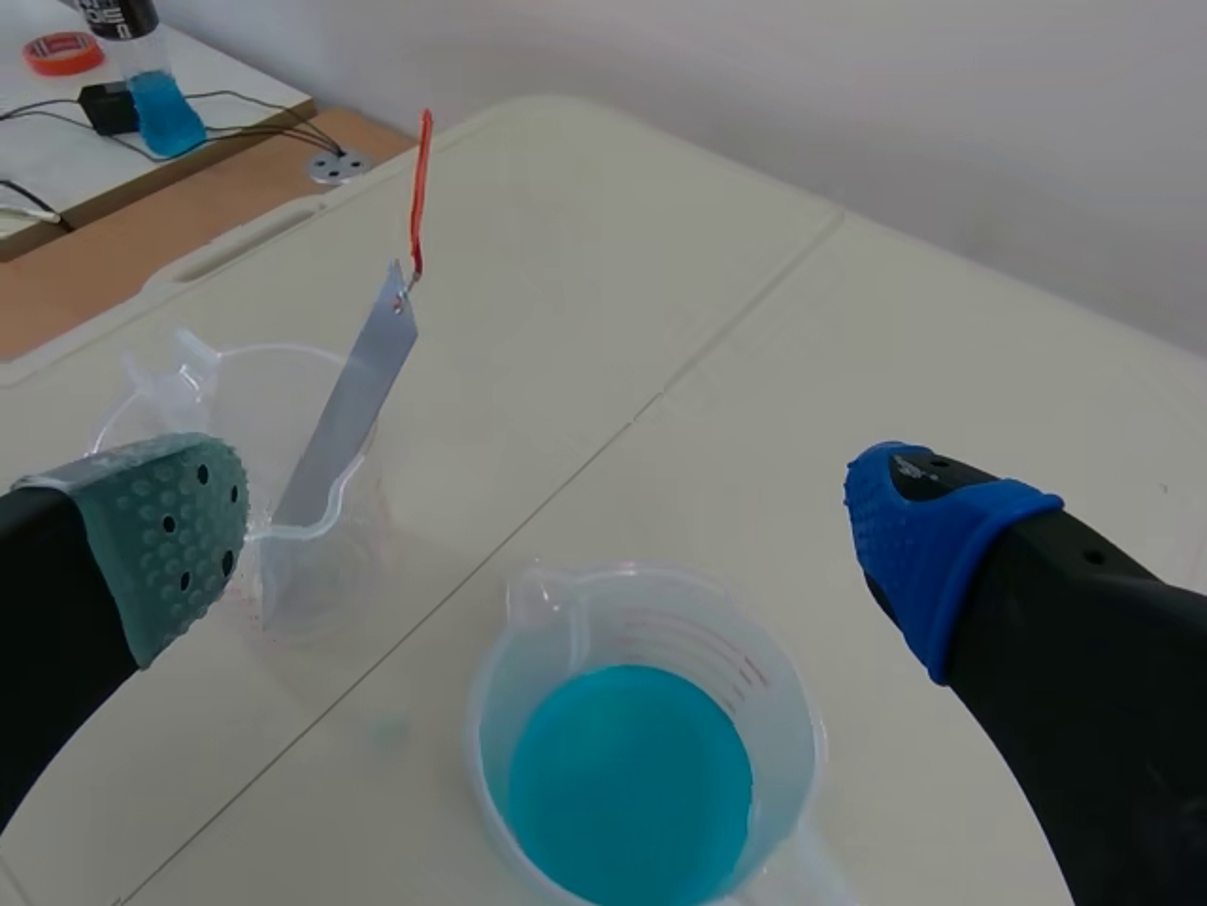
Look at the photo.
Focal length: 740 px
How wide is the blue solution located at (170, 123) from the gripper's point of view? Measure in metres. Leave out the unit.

0.056

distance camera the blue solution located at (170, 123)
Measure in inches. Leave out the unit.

33.7

